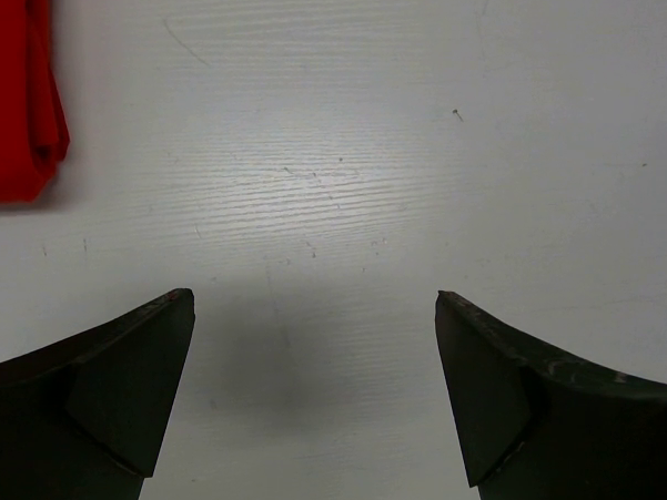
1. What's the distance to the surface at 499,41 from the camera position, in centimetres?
30.7 centimetres
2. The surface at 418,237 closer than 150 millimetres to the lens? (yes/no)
no
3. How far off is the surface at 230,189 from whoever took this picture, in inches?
11.2 inches
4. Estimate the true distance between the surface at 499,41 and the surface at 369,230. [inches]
6.4 inches
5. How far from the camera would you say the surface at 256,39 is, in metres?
0.284 metres
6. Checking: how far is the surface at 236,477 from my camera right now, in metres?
0.289 metres
